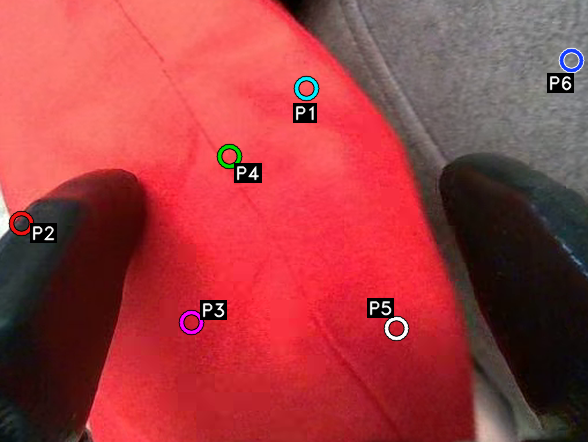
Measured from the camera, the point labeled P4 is 10.0 cm away.
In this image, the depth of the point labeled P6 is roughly 11.7 cm.
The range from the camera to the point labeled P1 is 10.1 cm.
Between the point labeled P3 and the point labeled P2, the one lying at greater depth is the point labeled P3.
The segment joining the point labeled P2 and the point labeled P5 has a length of 6.4 cm.
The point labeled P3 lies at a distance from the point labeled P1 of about 5.6 cm.
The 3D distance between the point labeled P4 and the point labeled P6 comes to 8.8 cm.
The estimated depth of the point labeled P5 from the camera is 8.4 cm.
